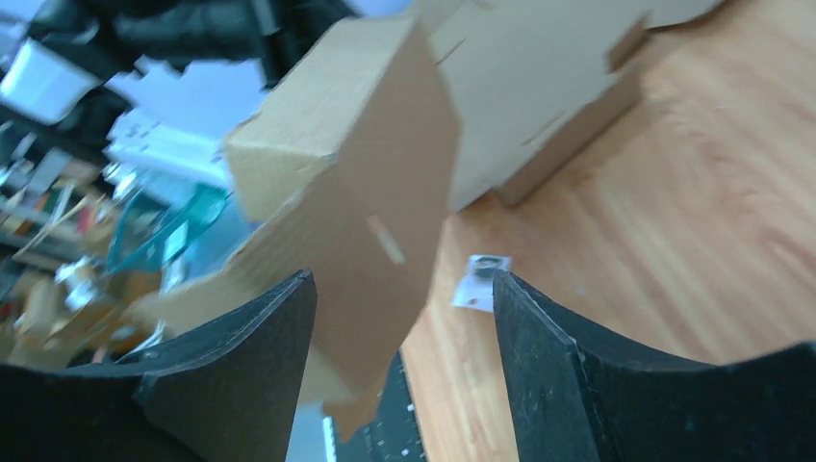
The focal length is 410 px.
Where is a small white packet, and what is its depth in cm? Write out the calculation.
Pixel: (474, 289)
Edges: (471, 308), (491, 255)
Span in the image = √((491 − 471)² + (308 − 255)²) = 57 px
Physical span ≈ 6.4 cm
Depth = focal length × physical span ÷ span in the image = 410 × 6.4 ÷ 57 = 46.0 cm
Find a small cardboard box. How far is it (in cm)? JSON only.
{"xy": [341, 154], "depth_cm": 15.9}
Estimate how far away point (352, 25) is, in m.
0.254
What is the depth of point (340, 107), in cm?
17.9
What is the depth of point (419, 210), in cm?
21.7
